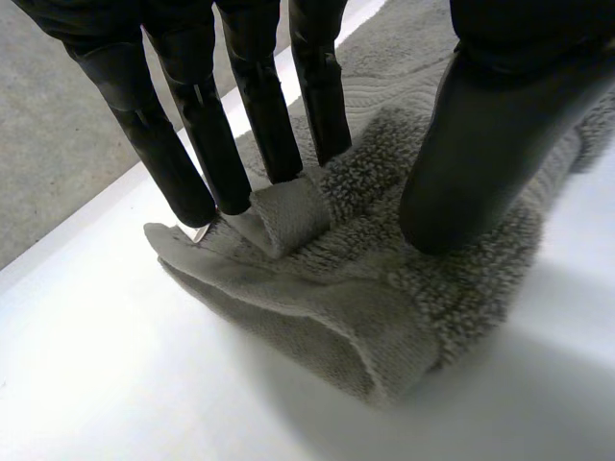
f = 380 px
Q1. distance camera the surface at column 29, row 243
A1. 54.2 cm, roughly.

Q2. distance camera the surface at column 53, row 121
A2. 52.9 cm, roughly.

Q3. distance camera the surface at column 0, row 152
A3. 50.4 cm, roughly.

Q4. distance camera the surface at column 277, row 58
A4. 67.8 cm, roughly.

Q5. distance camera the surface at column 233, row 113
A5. 54.7 cm, roughly.

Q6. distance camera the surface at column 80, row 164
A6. 55.8 cm, roughly.

